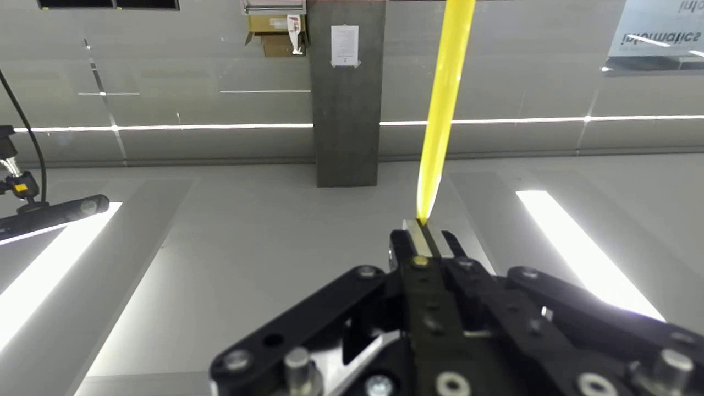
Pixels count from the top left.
pixel (210, 157) z-depth	3.83 m
camera-nearest of pixel (67, 142) and pixel (682, 292)	Pixel (682, 292)
camera-to-pixel (106, 237) distance	2.44 m
